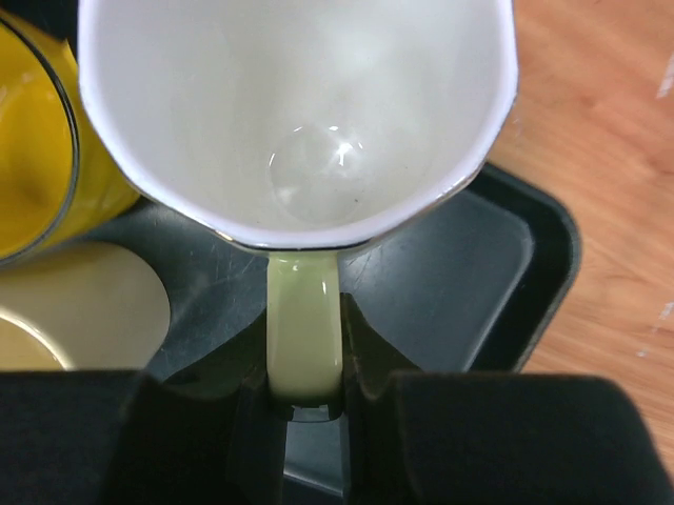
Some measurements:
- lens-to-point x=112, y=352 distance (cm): 16.2
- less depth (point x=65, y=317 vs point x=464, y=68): point x=464, y=68
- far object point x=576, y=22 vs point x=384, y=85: point x=576, y=22
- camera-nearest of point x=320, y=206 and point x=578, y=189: point x=320, y=206
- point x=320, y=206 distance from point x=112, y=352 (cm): 10.1
